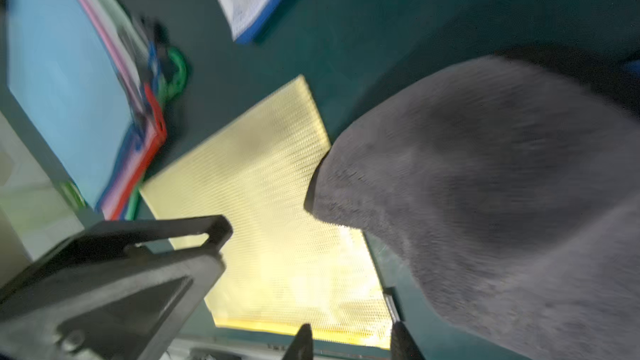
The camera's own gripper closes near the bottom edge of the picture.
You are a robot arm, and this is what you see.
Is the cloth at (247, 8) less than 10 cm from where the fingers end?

no

